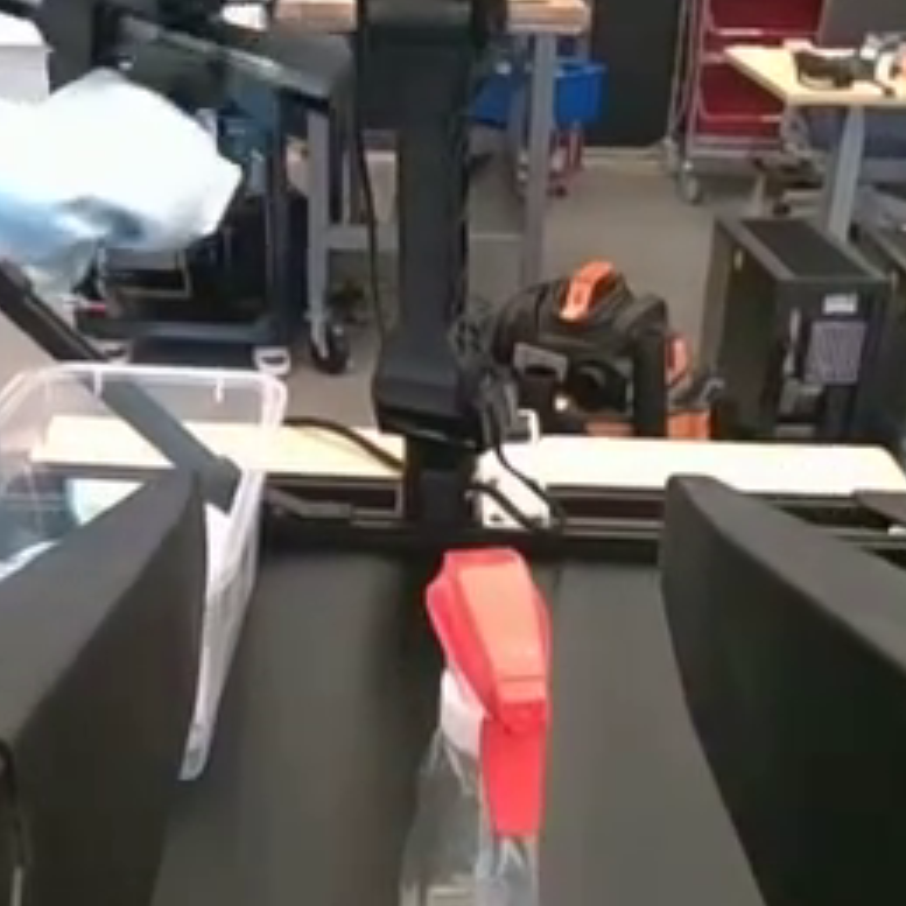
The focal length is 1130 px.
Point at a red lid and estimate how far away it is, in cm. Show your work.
Position in the image: (487, 610)
Edge pixels: (470, 551), (542, 793)
Size in the image = √((542 - 470)² + (793 - 551)²) = 252 px
Actual size ≈ 7.5 cm
Depth = focal length · actual size / size in the image = 1130 · 7.5 / 252 = 33.6 cm
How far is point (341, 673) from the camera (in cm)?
71.8
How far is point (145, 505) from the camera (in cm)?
9.6
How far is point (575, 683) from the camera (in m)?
0.71
